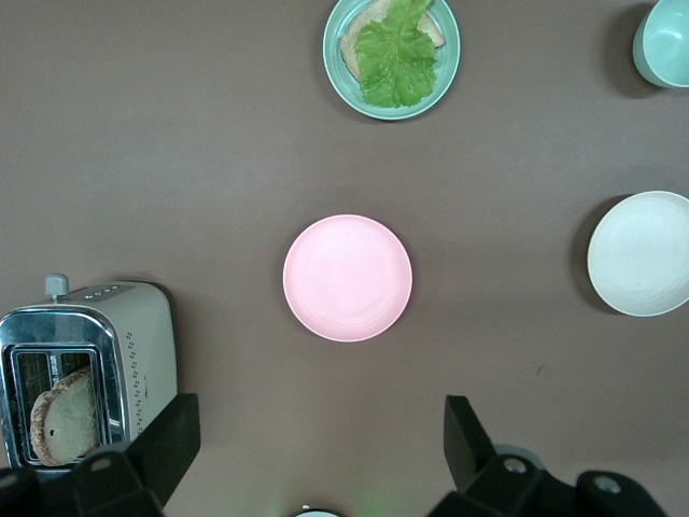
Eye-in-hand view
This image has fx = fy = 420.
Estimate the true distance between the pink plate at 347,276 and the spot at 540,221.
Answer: Approximately 31.9 centimetres.
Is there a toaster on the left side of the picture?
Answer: Yes, there is.
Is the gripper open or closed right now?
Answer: The gripper is open, with its two fingers spread apart.
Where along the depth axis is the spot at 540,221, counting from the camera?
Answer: Looks like 65.8 centimetres.
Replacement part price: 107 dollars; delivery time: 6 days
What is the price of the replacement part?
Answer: The replacement part costs 107 dollars.
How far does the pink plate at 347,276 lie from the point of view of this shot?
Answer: It's 66.4 centimetres away.
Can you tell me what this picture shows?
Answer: A robot gripper is over a grey-brown surface with a toaster, several plates, a bowl or cup, and some bread and lettuce.
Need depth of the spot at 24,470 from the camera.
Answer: Its depth is about 10.4 centimetres.
